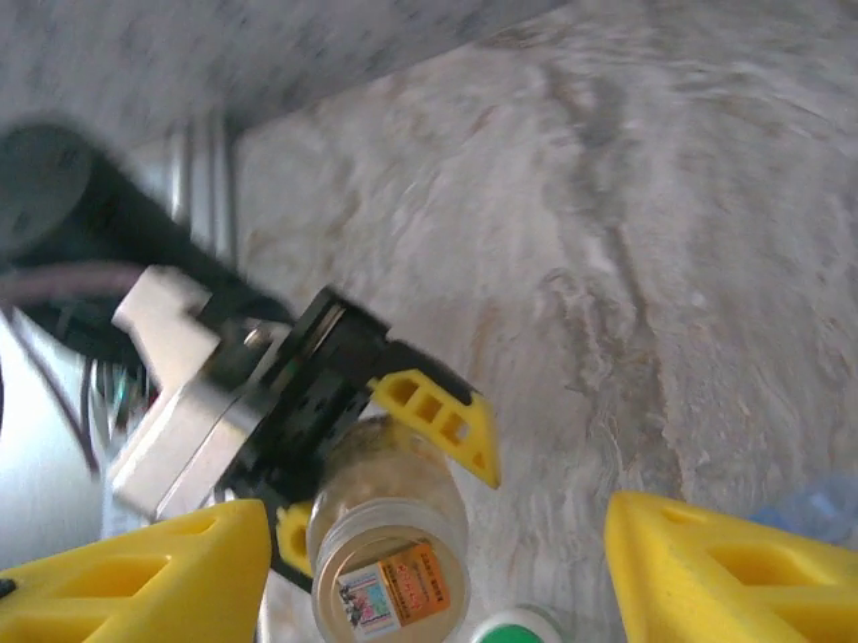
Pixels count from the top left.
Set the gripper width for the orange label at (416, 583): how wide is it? 13 mm
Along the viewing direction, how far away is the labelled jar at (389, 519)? 130 mm
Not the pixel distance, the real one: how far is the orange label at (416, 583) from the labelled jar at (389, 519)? 17 mm
